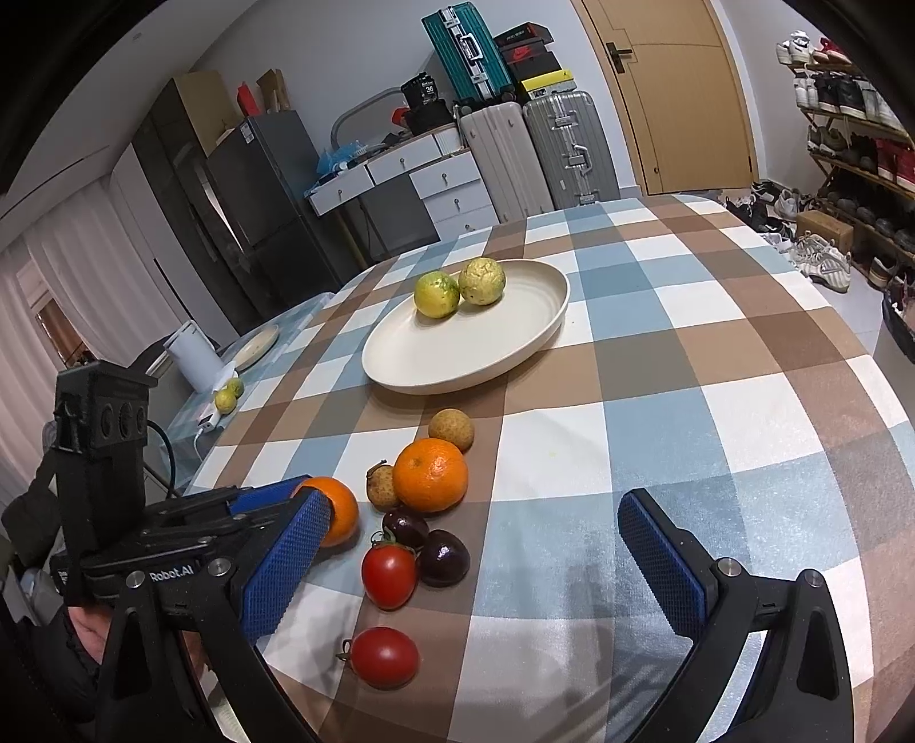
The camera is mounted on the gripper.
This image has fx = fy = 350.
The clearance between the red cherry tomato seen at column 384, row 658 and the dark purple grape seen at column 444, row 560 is 3cm.
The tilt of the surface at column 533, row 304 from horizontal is 4°.
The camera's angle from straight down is 56°.
